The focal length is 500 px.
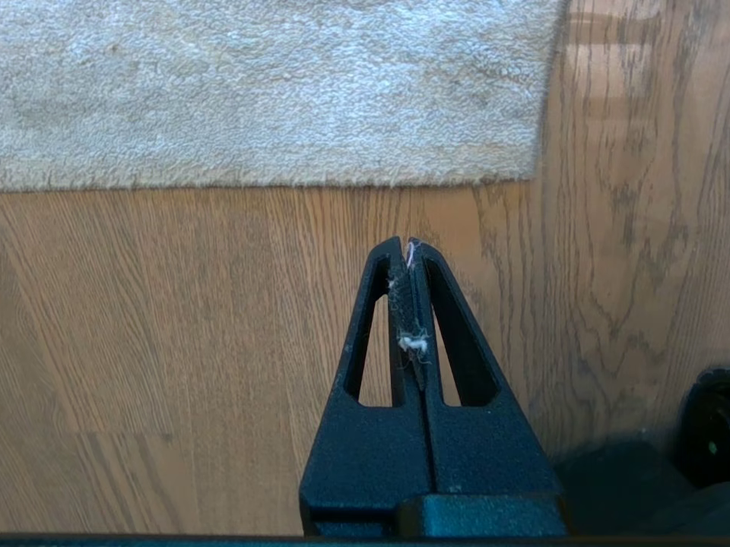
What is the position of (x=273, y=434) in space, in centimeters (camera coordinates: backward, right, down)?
(-54.6, -10.1, 17.9)

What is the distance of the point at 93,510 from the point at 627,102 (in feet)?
2.390

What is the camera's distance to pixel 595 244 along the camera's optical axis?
44.6cm

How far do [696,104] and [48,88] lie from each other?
20.58 inches

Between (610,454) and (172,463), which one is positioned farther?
(172,463)

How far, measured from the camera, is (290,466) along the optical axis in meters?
0.562

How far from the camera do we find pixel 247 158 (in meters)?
0.413

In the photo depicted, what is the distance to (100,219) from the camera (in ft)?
1.491

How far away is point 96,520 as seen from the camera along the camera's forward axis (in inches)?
24.06

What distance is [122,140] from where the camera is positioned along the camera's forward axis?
0.416 meters

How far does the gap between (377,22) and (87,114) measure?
24.8 cm

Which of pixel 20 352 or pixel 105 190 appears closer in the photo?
pixel 105 190

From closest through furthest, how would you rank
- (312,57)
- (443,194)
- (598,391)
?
(312,57) < (443,194) < (598,391)

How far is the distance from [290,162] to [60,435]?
0.429 m

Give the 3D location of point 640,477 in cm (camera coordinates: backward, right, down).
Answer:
(-43.7, 24.6, 18.2)

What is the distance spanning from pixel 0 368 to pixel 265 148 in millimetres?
390

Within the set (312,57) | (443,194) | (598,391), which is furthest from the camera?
(598,391)

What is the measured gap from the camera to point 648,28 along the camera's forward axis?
376mm

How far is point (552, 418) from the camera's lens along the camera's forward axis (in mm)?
522

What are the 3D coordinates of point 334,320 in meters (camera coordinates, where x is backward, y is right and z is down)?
(-0.487, -0.030, 0.047)

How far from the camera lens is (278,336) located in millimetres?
496

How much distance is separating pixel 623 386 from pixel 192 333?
1.447ft

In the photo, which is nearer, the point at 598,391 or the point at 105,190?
the point at 105,190
